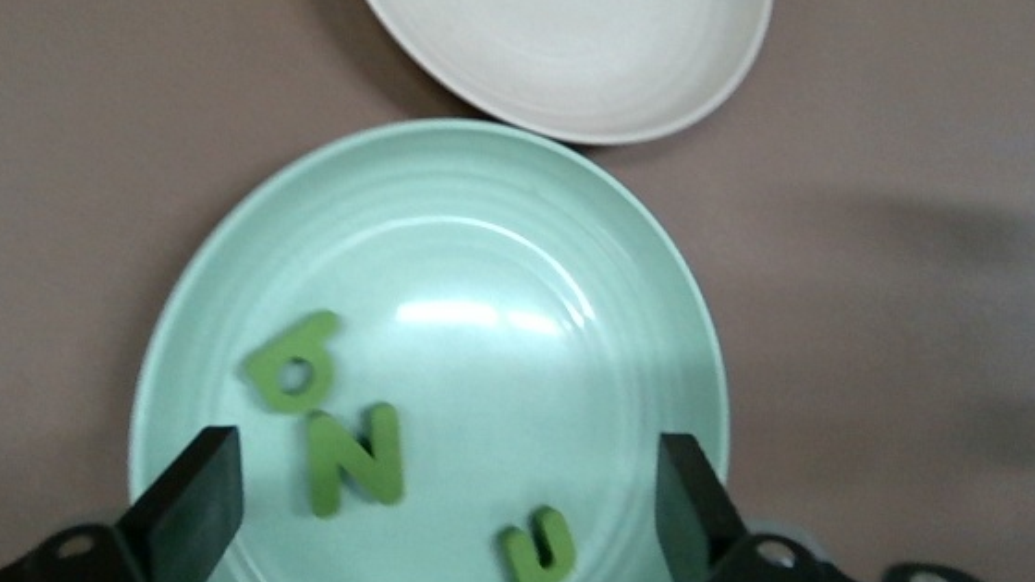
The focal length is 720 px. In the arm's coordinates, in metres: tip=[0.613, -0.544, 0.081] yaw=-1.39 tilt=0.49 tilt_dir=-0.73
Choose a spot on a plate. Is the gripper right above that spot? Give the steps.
Plate: at (455, 226)
Spot straight below the gripper: (375, 433)
Gap right in the picture ~ 0.029 m
Gap up in the picture ~ 0.069 m
Picture right, in the arm's axes = (cos(yaw), sin(yaw)) = (cos(-1.39), sin(-1.39)) = (0.180, -0.984)
Picture up, in the arm's axes = (-sin(yaw), cos(yaw)) = (0.984, 0.180)
Move = gap right * picture right + gap up * picture up = 0.029 * (0.180, -0.984) + 0.069 * (0.984, 0.180) = (0.073, -0.016) m
New position = tip + move = (0.613, -0.544) + (0.073, -0.016) = (0.686, -0.560) m
Length of the move = sqrt(0.073**2 + (-0.016)**2) = 0.075 m
Lined up (within 0.02 m)? 0.075 >= 0.02, so no
